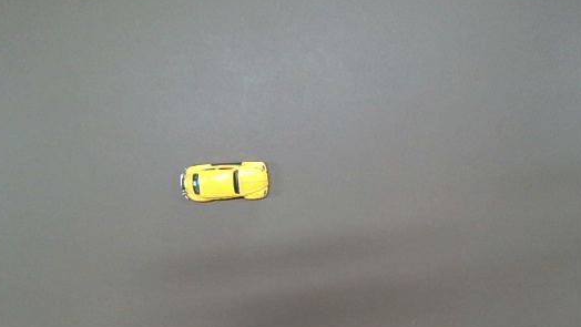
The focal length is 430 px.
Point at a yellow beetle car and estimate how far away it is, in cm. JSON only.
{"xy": [210, 182], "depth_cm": 53.3}
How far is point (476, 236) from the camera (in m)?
0.58
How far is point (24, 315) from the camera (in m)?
0.58
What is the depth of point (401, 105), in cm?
55.0
